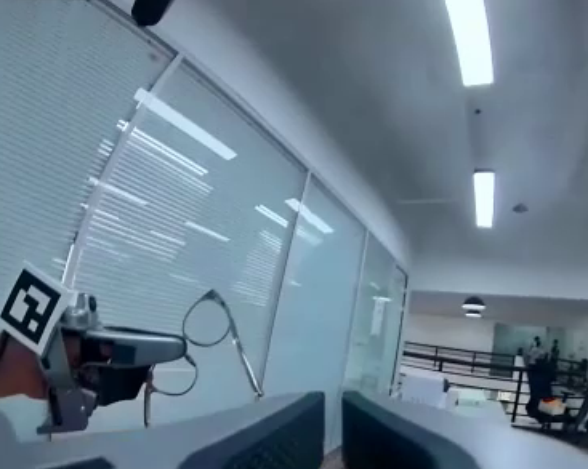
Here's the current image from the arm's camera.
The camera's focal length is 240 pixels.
Prompt: What distance separates the surface at (410, 184) from the camera? Report lengths in m.
Response: Approximately 3.5 meters.

Prompt: Okay, the surface at (269, 74) versus the surface at (345, 156): which one's closer to the camera?
Response: the surface at (269, 74)

Prompt: What's the depth to the surface at (292, 55)? Report lengths in m.
Response: Close to 1.8 meters.

Prompt: Please tell me the depth of the surface at (433, 236) as seen from the camera. Report lengths in m.
Response: Its depth is about 4.1 meters.

Prompt: What is the depth value of the surface at (257, 333)? Report lengths in m.
Response: It's about 1.4 meters away.

Prompt: Estimate the real-world distance between the surface at (345, 156) and the surface at (257, 333). Report lengths in m.
Response: 1.8 meters

